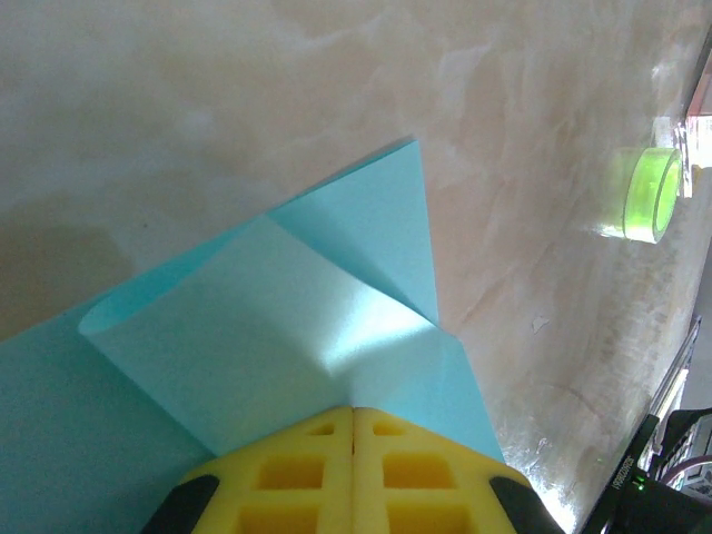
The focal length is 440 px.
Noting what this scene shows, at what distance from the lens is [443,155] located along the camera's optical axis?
0.098 metres

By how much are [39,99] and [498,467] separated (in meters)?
0.077

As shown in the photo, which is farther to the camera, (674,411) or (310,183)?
(674,411)

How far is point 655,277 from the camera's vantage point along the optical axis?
30.2cm

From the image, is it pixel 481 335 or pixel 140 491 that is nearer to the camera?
pixel 140 491

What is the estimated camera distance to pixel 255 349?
72mm

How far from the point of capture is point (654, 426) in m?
0.423

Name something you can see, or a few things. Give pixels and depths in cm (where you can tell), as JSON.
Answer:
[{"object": "green ring", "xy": [652, 196]}, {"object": "paper plane", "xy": [278, 334], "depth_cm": 7.5}]

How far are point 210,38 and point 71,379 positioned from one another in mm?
47

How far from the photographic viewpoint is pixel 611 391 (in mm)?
283

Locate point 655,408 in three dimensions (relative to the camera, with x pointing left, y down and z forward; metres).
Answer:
(-0.329, 0.148, 0.463)

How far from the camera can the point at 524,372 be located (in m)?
0.164

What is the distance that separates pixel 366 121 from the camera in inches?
3.13

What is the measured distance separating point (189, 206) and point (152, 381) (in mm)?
25

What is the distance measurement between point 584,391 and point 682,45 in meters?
0.184

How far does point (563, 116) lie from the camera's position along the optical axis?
0.138 m

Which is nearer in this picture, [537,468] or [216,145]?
[216,145]

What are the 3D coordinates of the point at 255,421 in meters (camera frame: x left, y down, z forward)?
(0.016, 0.026, 0.075)
